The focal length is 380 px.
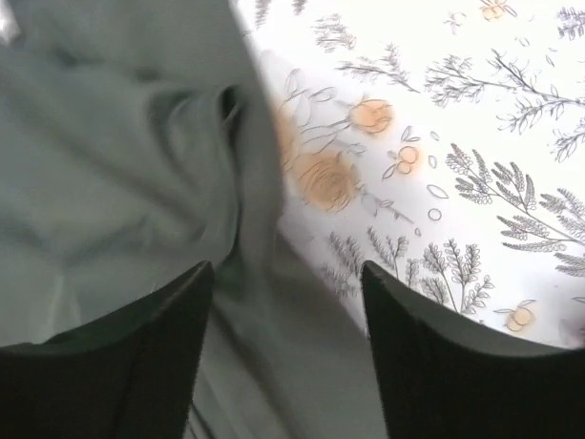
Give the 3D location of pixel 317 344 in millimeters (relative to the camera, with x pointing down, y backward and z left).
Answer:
(68, -204, -13)

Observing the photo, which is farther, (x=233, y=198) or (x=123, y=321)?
(x=233, y=198)

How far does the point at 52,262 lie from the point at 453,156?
0.713 ft

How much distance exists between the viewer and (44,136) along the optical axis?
0.204 m

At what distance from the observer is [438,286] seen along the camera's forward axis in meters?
0.191

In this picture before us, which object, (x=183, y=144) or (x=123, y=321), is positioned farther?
(x=183, y=144)

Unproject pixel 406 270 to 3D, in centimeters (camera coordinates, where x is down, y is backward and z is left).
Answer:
(2.6, -19.1, -5.8)

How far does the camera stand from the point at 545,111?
171 mm

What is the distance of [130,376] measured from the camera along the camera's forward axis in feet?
0.245

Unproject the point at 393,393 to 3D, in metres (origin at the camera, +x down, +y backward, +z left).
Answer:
(0.049, -0.106, -0.029)

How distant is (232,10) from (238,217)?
101 millimetres

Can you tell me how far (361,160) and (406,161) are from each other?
0.071 ft

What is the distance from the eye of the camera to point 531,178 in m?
0.177

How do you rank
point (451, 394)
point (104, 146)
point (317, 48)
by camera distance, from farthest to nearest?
point (104, 146) → point (317, 48) → point (451, 394)

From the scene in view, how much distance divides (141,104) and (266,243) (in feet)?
0.319

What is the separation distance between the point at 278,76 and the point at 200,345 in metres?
0.128

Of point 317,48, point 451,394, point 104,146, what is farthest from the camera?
point 104,146

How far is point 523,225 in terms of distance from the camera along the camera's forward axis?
0.181m

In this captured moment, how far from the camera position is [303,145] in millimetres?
187

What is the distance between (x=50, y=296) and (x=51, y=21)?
0.480 feet

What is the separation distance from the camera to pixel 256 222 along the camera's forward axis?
0.602 ft

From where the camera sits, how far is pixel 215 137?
0.188 meters

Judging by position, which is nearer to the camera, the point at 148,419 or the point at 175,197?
the point at 148,419
